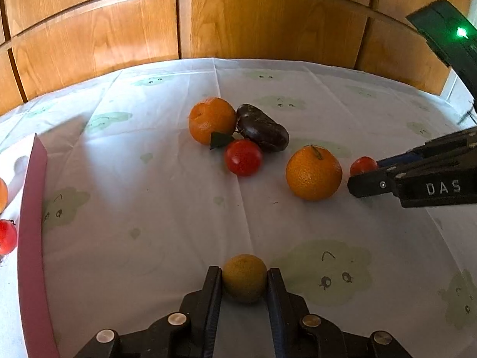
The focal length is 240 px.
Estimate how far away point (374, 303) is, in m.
0.119
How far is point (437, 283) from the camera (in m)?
0.126
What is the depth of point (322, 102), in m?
0.279
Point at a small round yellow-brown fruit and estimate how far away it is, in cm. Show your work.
Pixel: (245, 278)
Endpoints: (223, 279), (266, 279)
Size in pixels = 266 - 223 = 43 px
Real size ≈ 2.1 cm
Distance = focal length · real size / size in pixels = 240 · 2.1 / 43 = 11.7 cm
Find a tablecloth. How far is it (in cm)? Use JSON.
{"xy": [151, 191], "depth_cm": 15.9}
